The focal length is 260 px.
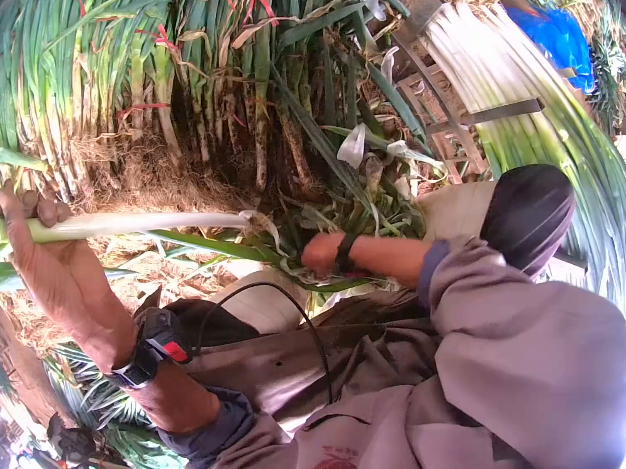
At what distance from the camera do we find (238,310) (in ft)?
1.321

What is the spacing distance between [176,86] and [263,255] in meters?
0.489

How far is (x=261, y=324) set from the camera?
1.296 ft

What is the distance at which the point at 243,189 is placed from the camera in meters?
0.584

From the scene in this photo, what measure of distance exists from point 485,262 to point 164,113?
2.073 ft

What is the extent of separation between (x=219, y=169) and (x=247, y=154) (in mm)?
75

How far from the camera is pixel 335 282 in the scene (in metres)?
0.605

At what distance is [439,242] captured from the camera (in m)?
0.329

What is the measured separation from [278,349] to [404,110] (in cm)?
70.5

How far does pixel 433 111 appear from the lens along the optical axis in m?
0.679

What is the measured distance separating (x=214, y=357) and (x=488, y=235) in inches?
18.17

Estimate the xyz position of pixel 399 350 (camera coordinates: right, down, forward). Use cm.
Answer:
(12.6, 17.0, 33.0)

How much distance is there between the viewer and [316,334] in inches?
13.47

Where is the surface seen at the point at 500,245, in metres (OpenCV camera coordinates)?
(0.310, 0.019, 0.338)

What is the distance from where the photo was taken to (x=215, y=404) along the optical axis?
25.3 cm

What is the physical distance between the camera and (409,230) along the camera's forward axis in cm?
55.1

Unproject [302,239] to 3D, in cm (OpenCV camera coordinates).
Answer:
(-2.6, 1.1, 61.9)
